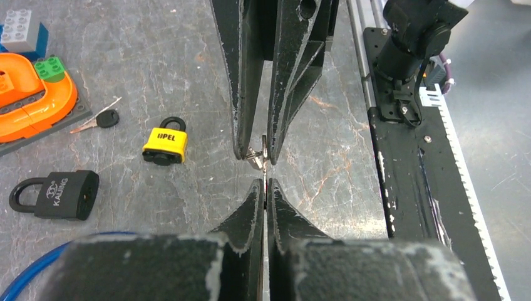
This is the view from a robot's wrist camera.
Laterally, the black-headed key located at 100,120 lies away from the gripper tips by 228 mm left.
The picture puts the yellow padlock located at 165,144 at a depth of 334 mm.
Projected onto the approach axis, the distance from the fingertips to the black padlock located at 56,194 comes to 73 mm.
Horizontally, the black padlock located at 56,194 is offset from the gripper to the left.
